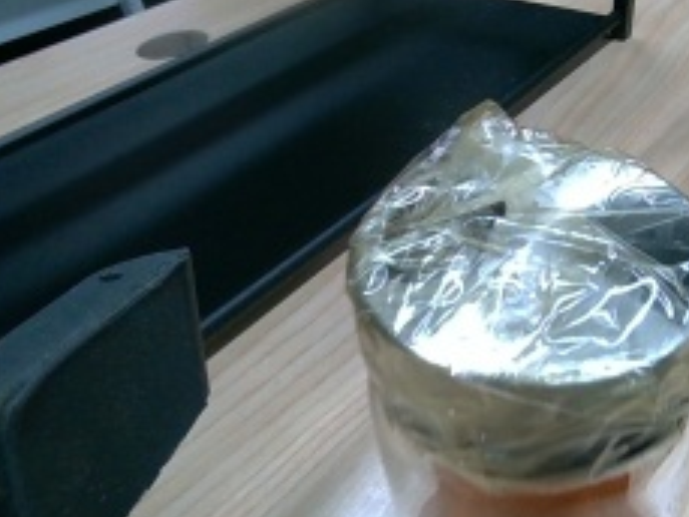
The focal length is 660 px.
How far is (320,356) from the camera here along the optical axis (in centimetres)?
25.6

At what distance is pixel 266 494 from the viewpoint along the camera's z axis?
0.698ft

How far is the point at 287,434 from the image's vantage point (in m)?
0.230

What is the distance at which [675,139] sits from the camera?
359 mm
